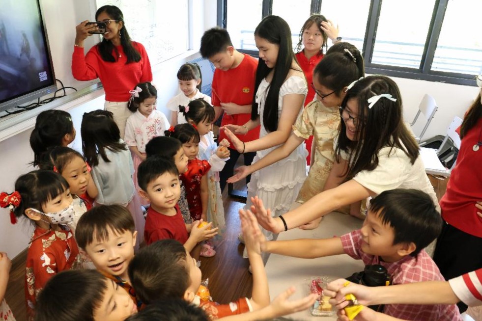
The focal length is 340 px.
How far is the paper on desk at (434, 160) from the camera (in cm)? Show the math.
Opposite edges: (421, 147), (446, 169)
Actual size ≈ 28.8 cm
Apparent size = √((446 - 421)² + (169 - 147)²) = 33 px
Distance from the camera = focal length · actual size / apparent size = 340 · 28.8 / 33 = 296.7 cm
